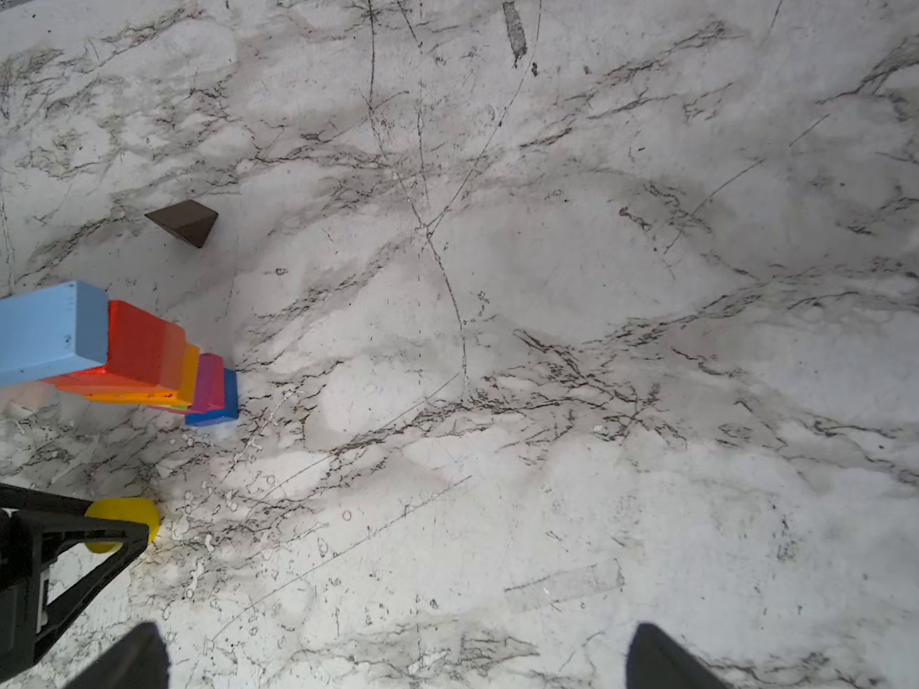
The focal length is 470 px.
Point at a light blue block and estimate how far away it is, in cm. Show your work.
Location: (33, 335)
Opposite edges: (20, 296), (38, 379)
Apparent size = √((38 − 20)² + (379 − 296)²) = 85 px
Real size ≈ 3.1 cm
Distance = focal length × real size ÷ apparent size = 470 × 3.1 ÷ 85 = 17.1 cm
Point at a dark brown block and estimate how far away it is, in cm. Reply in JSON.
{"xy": [189, 220], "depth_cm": 32.3}
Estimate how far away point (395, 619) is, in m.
0.26
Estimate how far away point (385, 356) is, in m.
0.29
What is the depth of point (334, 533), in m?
0.28
